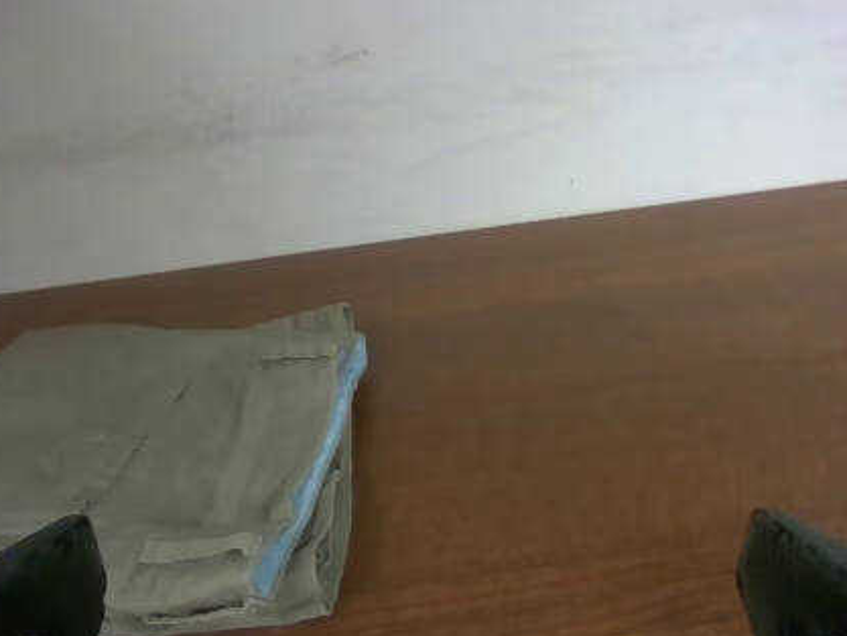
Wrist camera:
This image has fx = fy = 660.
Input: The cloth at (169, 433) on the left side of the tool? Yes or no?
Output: yes
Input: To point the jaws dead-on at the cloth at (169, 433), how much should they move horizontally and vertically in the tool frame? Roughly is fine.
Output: left: 15 cm / down: 15 cm
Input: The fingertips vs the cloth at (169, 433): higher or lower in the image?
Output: lower
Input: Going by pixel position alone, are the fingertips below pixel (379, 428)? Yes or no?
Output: yes
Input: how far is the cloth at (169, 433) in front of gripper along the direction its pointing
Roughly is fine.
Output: roughly 24 cm
